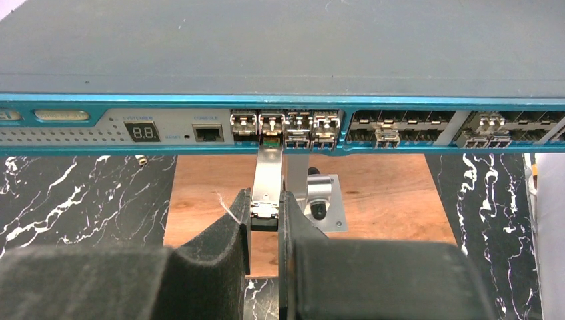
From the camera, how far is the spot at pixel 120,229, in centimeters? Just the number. 42.7
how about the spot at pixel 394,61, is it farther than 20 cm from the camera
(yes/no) no
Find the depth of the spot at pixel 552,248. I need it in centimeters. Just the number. 45.9
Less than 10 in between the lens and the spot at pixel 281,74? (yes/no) yes
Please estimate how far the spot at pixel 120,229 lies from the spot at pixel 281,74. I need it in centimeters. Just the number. 39.1
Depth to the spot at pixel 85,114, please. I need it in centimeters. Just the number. 14.5
